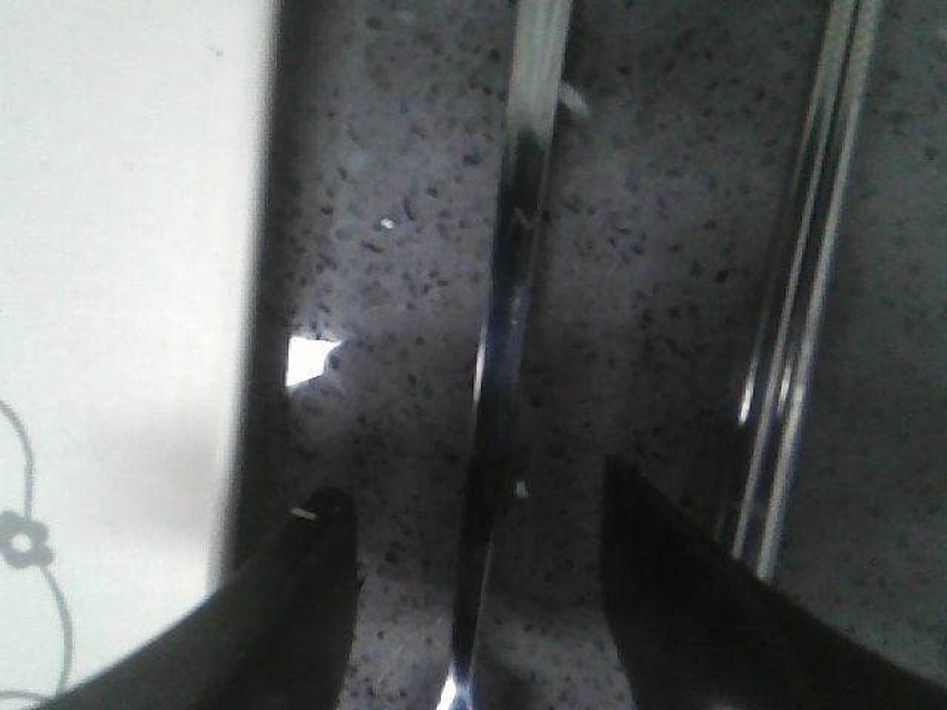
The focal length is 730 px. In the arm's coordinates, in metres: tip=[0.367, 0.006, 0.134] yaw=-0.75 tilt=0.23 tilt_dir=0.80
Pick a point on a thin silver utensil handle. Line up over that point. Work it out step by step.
Thin silver utensil handle: pixel (503, 339)
Where the gripper would land: (485, 498)
Gap right in the image ≈ 0.004 m
Gap up in the image ≈ 0.030 m
Image right, in the arm's axes = (cos(yaw), sin(yaw)) = (cos(-0.75), sin(-0.75)) = (0.732, -0.682)
Image up, in the arm's axes = (-sin(yaw), cos(yaw)) = (0.682, 0.732)
Move = gap right · image right + gap up · image up = 0.004 · (0.732, -0.682) + 0.030 · (0.682, 0.732) = (0.023, 0.019) m
Target = tip + move = (0.367, 0.006) + (0.023, 0.019) = (0.390, 0.025) m
Length of the move = √(0.023² + 0.019²) = 0.030 m
Lined up to begin with (within 0.02 m)? 0.030 ≥ 0.02, so no
